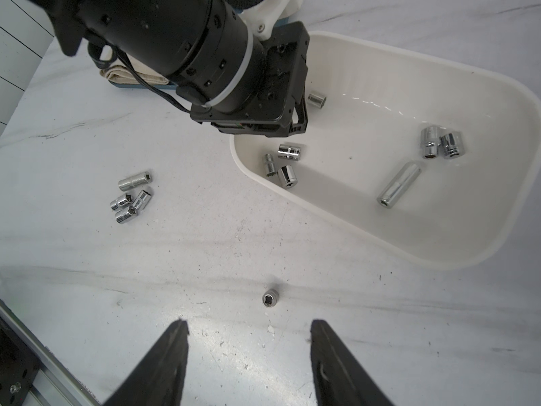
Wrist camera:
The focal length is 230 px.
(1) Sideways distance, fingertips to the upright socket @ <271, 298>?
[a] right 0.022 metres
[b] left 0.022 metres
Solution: [a]
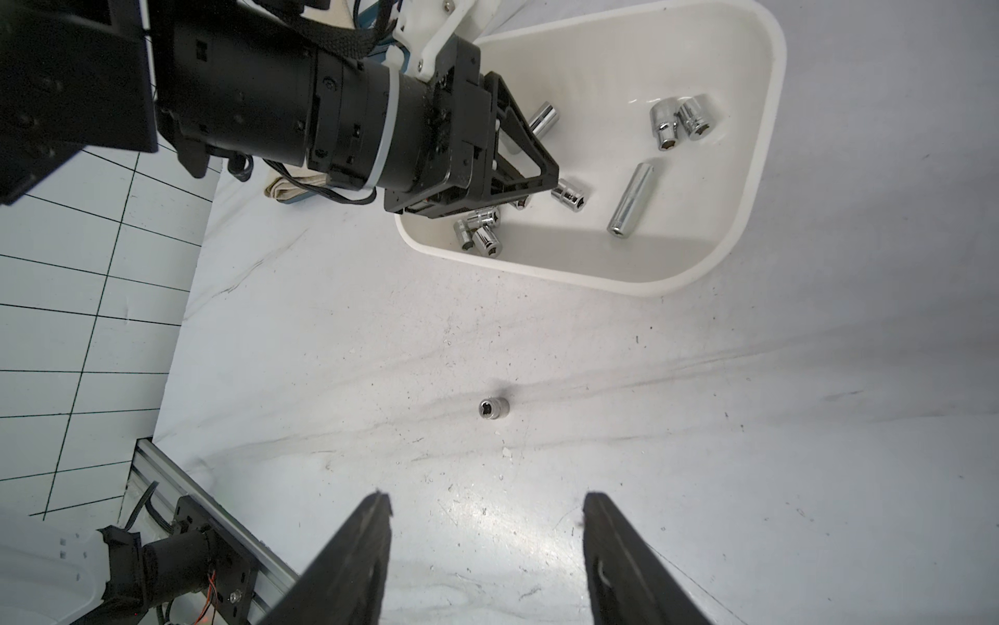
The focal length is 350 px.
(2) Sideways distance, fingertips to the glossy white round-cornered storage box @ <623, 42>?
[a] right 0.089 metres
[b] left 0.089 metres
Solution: [a]
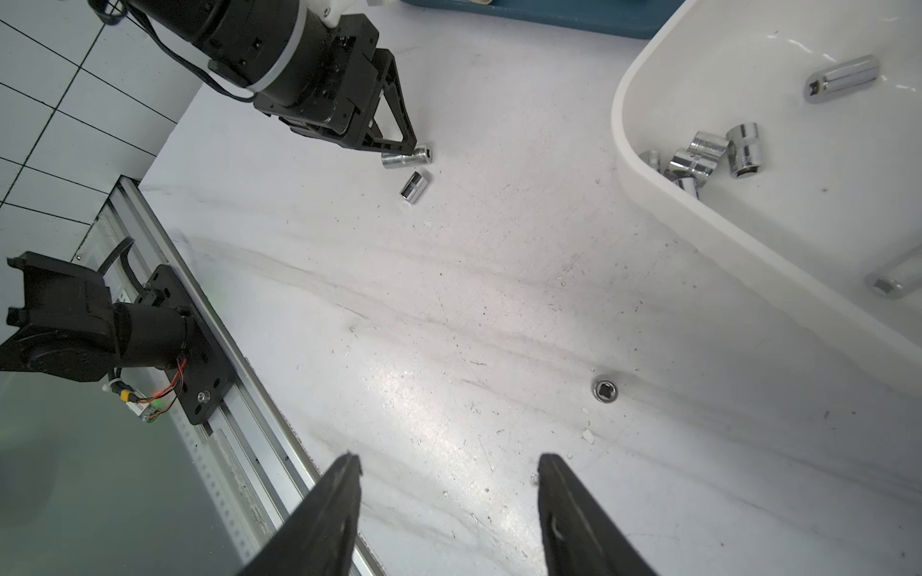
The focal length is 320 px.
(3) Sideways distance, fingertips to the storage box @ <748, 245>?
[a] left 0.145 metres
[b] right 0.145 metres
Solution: [b]
